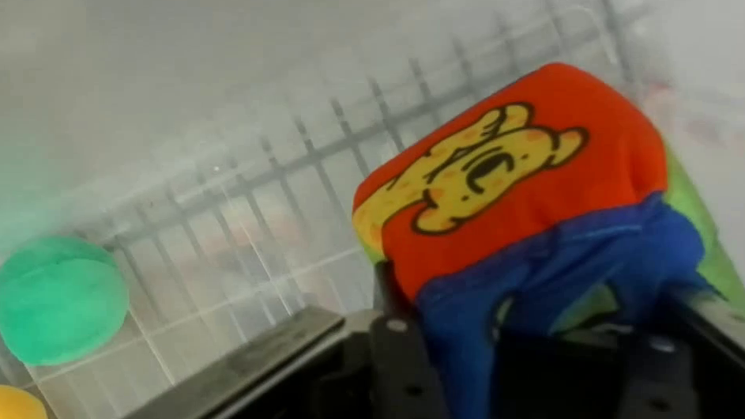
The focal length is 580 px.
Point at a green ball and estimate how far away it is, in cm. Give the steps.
Position in the image: (60, 291)
Endpoints: (32, 242), (84, 355)
Size in pixels = sqrt((84 - 32)**2 + (355 - 242)**2) = 124 px
True size ~ 6.0 cm
Distance from the camera = focal length * true size / size in pixels = 580 * 6.0 / 124 = 28.1 cm
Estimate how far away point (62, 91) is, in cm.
29.8
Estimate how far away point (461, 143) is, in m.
0.146
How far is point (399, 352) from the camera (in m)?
0.110
